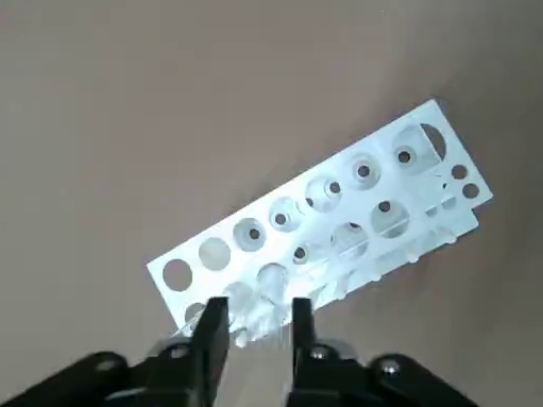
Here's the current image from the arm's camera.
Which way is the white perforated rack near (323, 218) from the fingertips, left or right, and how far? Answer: 3.2 cm right.
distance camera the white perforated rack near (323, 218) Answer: 25.9 cm.
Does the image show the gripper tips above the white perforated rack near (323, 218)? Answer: No.
